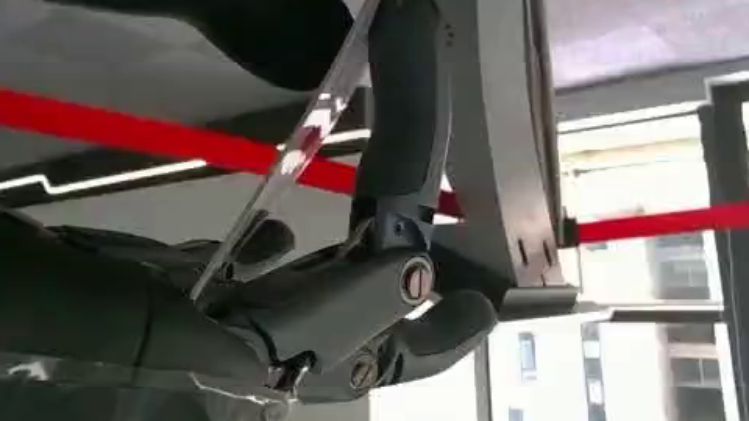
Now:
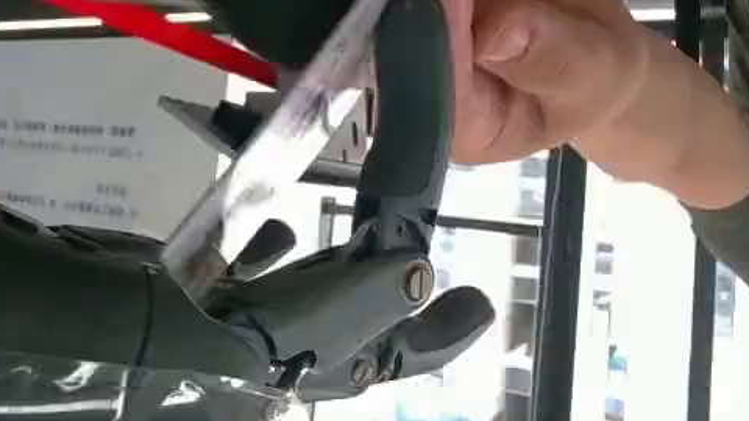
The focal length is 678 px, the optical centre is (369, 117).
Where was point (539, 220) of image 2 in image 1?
[718, 304]
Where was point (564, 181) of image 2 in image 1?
[735, 257]
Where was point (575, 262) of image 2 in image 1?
out of view
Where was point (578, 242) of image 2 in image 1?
out of view
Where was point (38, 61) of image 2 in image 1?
[180, 202]
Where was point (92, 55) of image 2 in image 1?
[231, 190]
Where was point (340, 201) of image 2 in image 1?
hidden
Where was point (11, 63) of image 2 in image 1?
[156, 207]
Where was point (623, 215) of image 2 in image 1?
out of view
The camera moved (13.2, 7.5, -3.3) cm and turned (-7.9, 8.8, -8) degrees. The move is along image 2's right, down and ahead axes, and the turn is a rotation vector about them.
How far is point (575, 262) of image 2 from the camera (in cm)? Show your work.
Same point in image 1: out of view, so can't triangulate
Depth by eye ≈ 309.4 cm
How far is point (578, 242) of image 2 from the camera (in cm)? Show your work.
Same point in image 1: out of view, so can't triangulate
Depth by eye ≈ 310.0 cm
